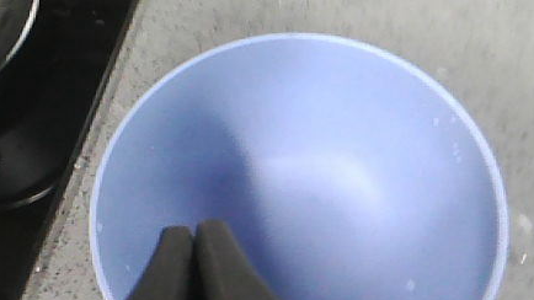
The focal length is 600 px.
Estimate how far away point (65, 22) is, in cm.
38.4
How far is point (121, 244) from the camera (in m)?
0.234
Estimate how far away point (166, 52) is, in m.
0.362
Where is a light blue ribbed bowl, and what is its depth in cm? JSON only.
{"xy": [353, 178], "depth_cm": 28.4}
